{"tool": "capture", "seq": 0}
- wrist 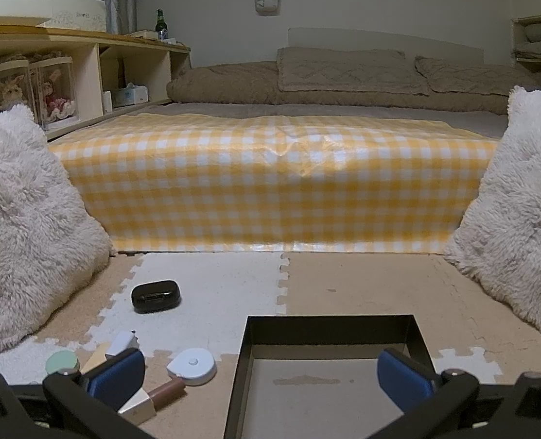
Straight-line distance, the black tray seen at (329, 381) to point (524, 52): 2.257 m.
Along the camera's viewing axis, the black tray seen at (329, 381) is 0.388 m out.
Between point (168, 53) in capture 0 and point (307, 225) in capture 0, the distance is 1.391 m.
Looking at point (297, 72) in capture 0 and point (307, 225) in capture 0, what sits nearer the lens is point (307, 225) in capture 0.
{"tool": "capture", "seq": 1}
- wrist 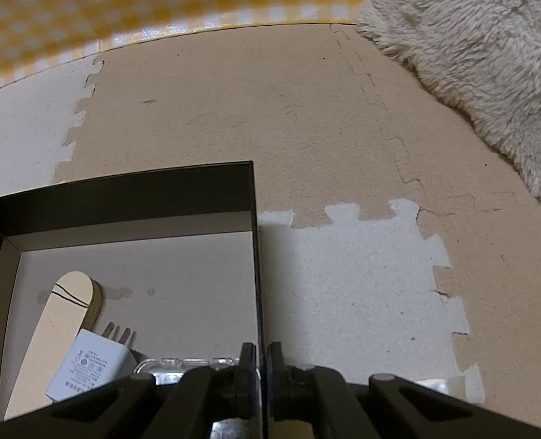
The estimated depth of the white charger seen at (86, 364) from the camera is 0.171 m.
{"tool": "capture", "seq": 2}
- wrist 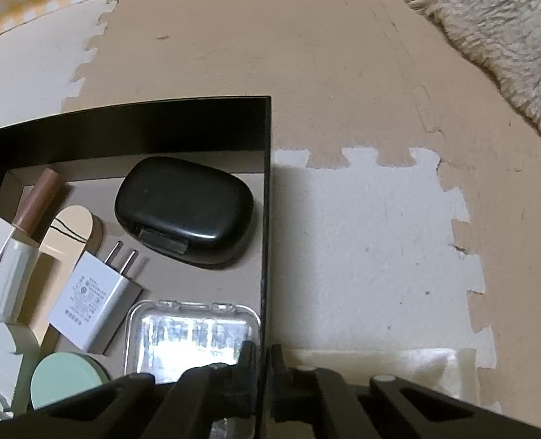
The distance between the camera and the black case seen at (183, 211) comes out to 0.184 m.
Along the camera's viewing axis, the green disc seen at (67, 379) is 0.159 m out.
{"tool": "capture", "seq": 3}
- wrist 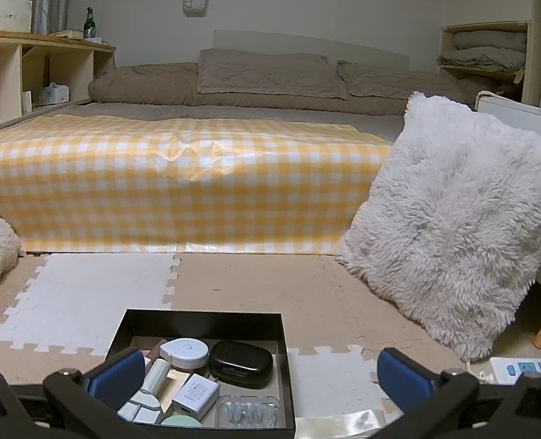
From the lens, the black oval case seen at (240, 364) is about 0.399 m away.
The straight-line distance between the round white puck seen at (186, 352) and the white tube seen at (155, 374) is 0.057 m.
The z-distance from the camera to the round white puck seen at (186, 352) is 0.405 m.
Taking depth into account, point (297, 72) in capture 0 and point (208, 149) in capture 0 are 1.227 m apart.
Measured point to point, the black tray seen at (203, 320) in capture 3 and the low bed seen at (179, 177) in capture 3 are 0.291 m apart.
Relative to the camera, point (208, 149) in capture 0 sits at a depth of 0.621 m.
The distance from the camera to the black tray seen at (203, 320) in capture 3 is 0.433 m.
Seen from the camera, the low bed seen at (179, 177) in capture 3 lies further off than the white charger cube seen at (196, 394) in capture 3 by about 0.270 m.
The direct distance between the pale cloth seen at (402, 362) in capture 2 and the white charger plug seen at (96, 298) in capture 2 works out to 0.167 m.
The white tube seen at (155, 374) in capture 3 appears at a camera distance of 0.354 m.
